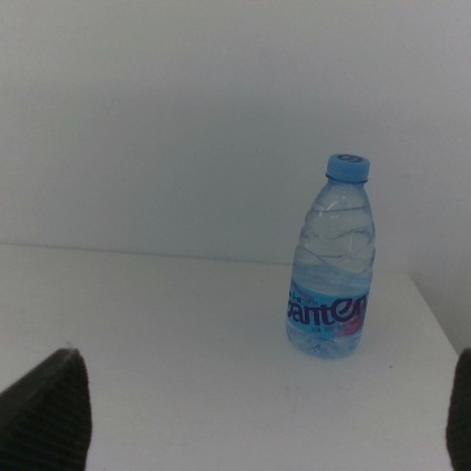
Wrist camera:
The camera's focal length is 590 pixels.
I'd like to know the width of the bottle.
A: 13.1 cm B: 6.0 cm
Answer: B: 6.0 cm
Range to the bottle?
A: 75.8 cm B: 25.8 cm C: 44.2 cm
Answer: C: 44.2 cm
